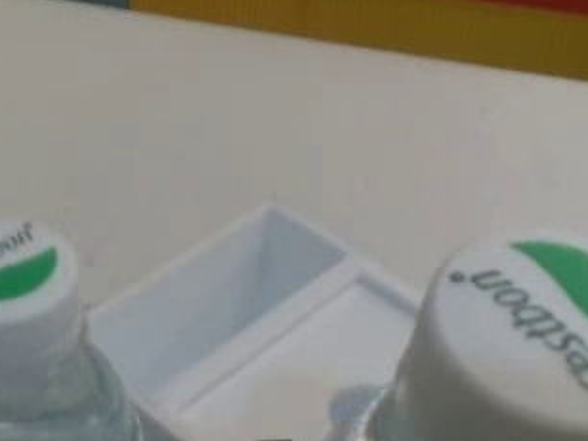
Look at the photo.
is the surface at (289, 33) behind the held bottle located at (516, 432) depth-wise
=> Yes.
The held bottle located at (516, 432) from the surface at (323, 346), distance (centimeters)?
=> 23.9 cm.
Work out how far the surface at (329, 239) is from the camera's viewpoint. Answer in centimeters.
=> 42.1 cm.
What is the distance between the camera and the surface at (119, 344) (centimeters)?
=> 39.4 cm.
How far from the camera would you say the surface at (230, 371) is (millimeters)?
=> 365 mm.
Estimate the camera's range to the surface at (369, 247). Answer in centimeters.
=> 54.2 cm.
